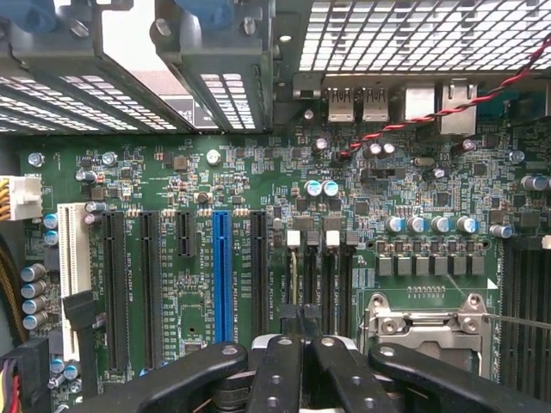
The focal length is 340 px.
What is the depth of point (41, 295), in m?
0.192
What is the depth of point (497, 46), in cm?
12.6
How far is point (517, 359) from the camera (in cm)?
19.4
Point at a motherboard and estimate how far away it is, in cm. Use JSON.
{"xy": [198, 236], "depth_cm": 19.2}
